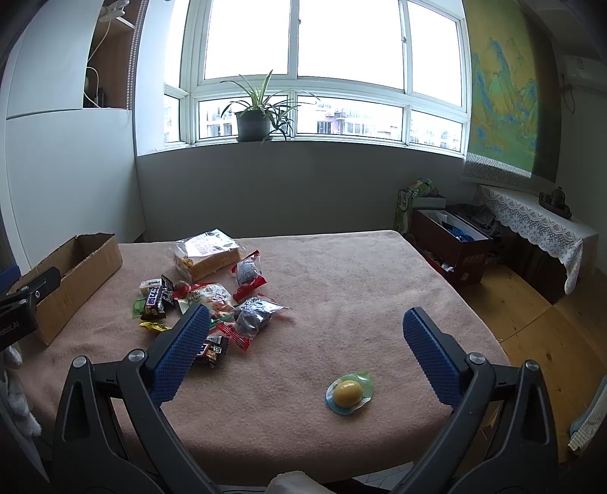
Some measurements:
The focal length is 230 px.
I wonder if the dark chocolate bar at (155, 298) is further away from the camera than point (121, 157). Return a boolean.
false
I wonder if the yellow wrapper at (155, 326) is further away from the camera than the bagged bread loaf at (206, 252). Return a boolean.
false
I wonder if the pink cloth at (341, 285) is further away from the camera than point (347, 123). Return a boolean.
false
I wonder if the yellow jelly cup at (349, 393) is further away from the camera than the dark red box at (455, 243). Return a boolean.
false
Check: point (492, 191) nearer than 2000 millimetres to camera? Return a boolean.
true
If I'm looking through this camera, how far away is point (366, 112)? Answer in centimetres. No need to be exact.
The camera is 151 centimetres from point (366, 112).
